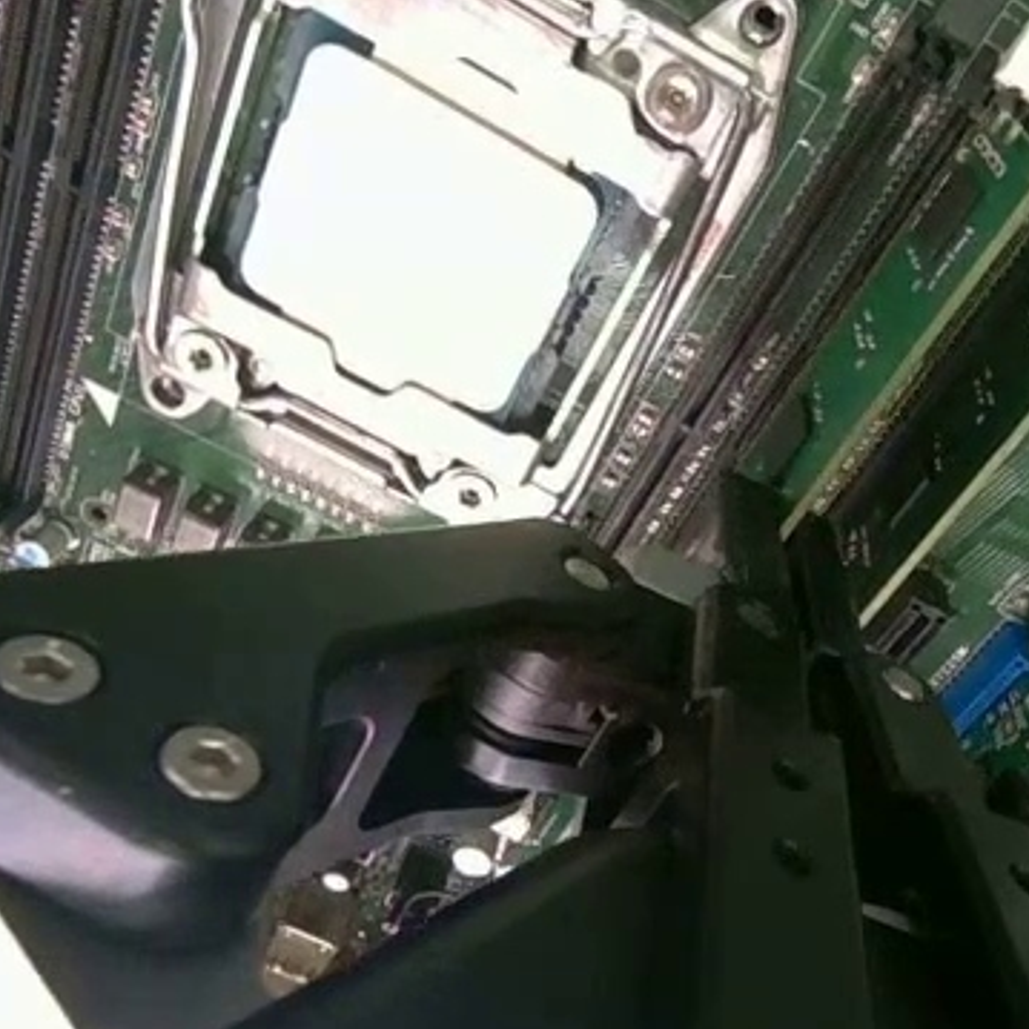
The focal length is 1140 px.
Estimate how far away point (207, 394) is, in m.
0.18
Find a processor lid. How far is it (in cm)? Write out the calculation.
Location: (408, 222)
Endpoints: (266, 160), (548, 325)
Apparent size = √((548 − 266)² + (325 − 160)²) = 327 px
Real size ≈ 4.4 cm
Depth = focal length × real size / apparent size = 1140 × 4.4 / 327 = 15.3 cm
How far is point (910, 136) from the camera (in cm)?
14.9
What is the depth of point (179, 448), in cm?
19.1
